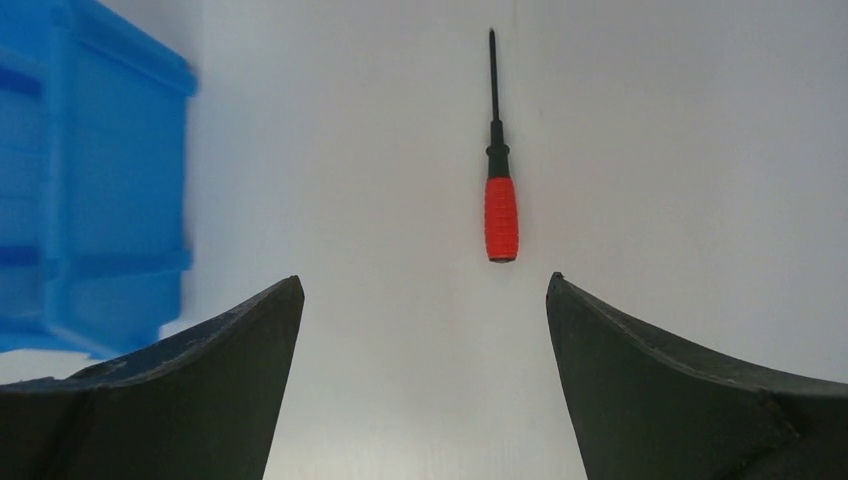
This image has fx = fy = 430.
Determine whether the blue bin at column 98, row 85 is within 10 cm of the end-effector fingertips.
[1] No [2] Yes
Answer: 1
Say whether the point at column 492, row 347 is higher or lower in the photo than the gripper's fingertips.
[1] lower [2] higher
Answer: 1
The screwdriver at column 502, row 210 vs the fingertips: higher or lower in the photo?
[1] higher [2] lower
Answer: 1
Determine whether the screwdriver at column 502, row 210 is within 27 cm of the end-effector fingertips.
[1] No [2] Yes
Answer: 2
